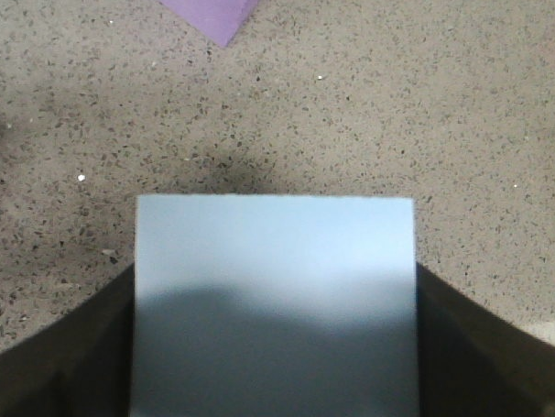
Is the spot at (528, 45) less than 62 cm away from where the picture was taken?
Yep
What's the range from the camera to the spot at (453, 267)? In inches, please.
It's 10.6 in away.
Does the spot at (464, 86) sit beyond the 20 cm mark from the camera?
Yep
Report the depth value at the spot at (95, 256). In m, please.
Roughly 0.204 m.
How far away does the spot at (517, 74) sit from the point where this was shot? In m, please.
Close to 0.309 m.
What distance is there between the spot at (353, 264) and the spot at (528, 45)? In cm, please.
My estimate is 30.0 cm.
